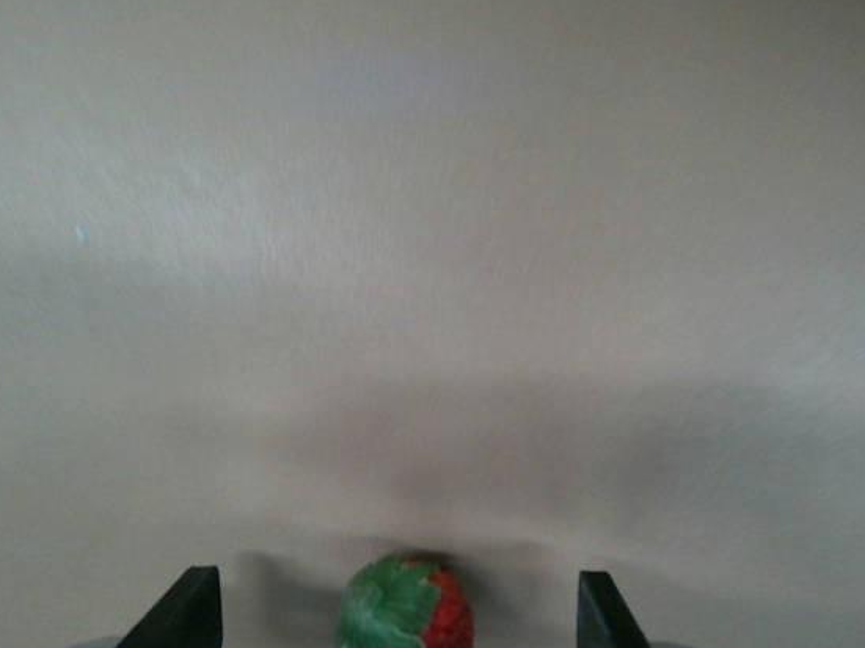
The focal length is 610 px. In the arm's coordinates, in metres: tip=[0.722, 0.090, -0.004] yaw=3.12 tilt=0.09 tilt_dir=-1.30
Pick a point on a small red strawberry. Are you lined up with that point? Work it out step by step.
Small red strawberry: at (404, 636)
Going straight down, the gripper lands at: (405, 584)
Offset right in the picture ~ 0.002 m
Offset up in the picture ~ -0.002 m
Picture right, in the arm's axes = (cos(yaw), sin(yaw)) = (cos(3.12), sin(3.12)) = (-1.000, 0.022)
Picture up, in the arm's axes = (-sin(yaw), cos(yaw)) = (-0.022, -1.000)
Move = offset right * picture right + offset up * picture up = 0.002 * (-1.000, 0.022) + (-0.002) * (-0.022, -1.000) = (-0.002, 0.002) m
Target = tip + move = (0.722, 0.090) + (-0.002, 0.002) = (0.720, 0.092) m
Distance to move = sqrt((-0.002)**2 + 0.002**2) = 0.003 m
Lined up (within 0.02 m)? 0.003 < 0.02, so yes
